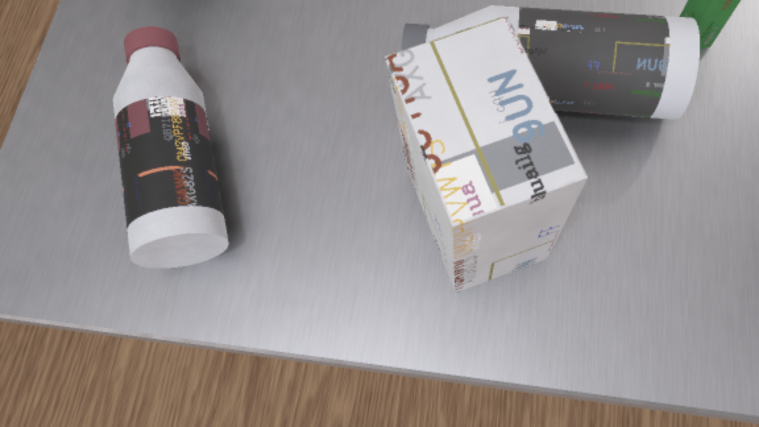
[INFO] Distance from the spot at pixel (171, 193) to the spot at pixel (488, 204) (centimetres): 17.4 cm
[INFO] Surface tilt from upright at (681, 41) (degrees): 88°
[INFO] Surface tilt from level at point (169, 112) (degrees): 30°
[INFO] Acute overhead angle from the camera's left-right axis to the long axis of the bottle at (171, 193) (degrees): 76°
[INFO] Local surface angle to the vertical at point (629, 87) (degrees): 33°
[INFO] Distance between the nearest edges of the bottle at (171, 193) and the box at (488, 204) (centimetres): 10.3 cm
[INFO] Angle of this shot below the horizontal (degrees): 70°
